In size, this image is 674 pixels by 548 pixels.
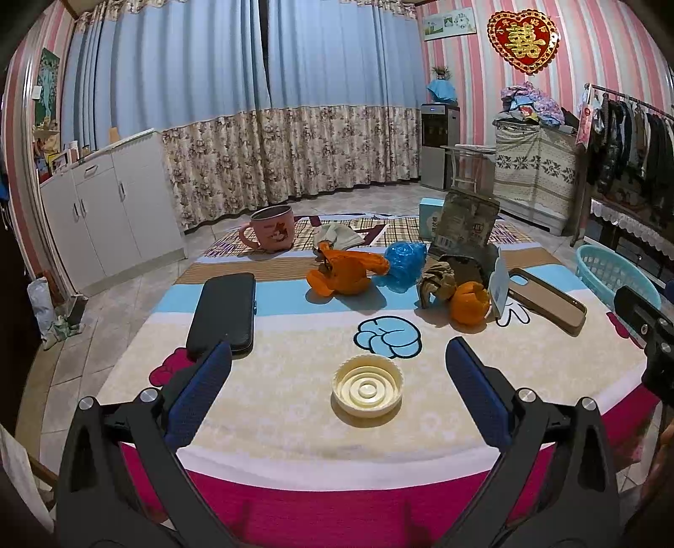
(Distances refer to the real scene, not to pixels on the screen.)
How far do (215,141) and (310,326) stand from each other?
2.200 metres

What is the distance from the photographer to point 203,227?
6.911ft

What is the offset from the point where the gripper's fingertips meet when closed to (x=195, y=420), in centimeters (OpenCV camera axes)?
(-4.8, 1.7, -6.2)

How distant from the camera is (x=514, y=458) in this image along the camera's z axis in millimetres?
39

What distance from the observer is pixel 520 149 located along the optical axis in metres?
1.593

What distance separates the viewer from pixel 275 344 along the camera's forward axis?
0.869 ft

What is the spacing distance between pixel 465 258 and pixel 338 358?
0.183 meters

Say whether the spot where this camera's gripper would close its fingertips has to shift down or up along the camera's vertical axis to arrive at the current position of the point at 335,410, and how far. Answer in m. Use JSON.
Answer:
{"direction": "down", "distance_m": 0.082}

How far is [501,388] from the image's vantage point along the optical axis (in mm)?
66

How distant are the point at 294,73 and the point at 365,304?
8.118 ft

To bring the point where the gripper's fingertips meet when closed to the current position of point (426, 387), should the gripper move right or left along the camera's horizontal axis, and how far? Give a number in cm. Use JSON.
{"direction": "right", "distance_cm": 7.9}

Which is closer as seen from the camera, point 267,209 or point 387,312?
point 387,312

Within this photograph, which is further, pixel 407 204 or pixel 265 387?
pixel 407 204

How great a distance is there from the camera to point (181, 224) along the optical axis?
1.913 meters

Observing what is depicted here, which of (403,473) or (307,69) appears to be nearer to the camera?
(403,473)

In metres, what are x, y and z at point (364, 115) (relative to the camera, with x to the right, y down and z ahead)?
(0.295, -1.627, 2.427)

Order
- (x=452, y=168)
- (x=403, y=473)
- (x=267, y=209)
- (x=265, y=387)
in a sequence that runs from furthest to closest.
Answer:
(x=452, y=168), (x=267, y=209), (x=265, y=387), (x=403, y=473)

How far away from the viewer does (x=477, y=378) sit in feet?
0.248

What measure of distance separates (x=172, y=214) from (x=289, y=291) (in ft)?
5.208

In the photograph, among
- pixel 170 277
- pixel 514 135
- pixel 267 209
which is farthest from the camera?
pixel 514 135

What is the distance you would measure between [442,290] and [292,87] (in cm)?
245.8

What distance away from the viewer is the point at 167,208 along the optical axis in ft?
4.684

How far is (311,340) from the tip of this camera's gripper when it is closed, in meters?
0.146

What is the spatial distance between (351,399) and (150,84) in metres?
2.499

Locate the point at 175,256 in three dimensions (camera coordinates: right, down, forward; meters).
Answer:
(-1.122, -0.085, 1.559)

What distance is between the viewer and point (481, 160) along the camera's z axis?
223.1 centimetres

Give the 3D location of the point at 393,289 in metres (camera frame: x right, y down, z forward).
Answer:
(0.075, 0.028, 0.341)
